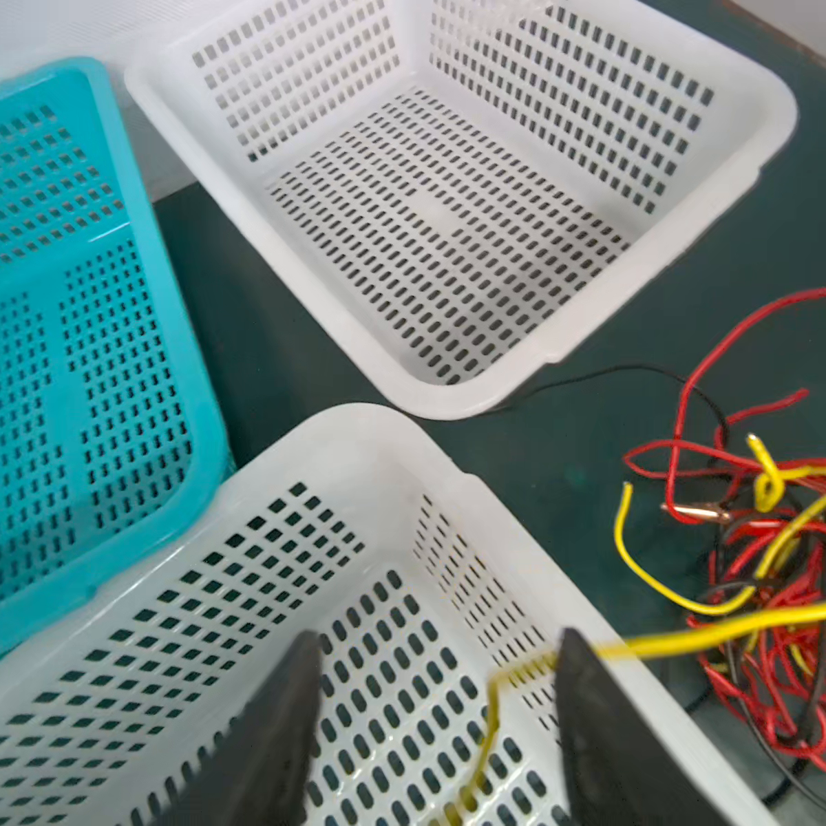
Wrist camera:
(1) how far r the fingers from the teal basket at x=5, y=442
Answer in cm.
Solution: 37.8
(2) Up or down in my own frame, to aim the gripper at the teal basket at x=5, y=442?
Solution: down
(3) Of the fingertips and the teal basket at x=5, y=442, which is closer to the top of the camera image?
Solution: the teal basket at x=5, y=442
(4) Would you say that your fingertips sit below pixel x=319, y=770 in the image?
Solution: no
